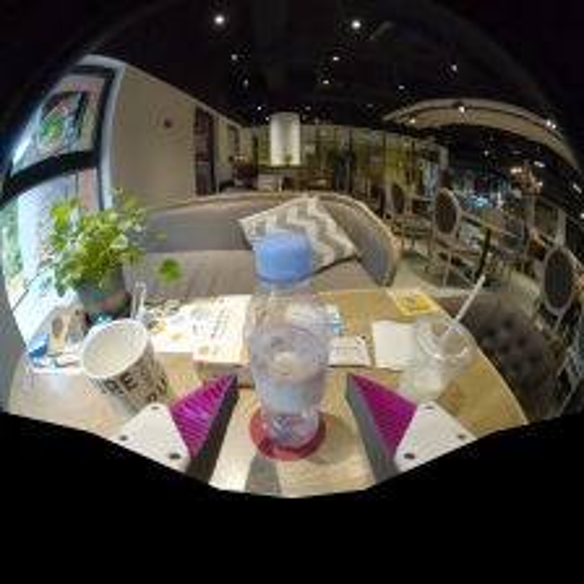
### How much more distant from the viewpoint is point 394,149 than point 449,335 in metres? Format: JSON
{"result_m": 4.77}

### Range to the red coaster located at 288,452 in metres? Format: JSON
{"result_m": 0.21}

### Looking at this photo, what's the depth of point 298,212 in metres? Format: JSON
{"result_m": 1.16}

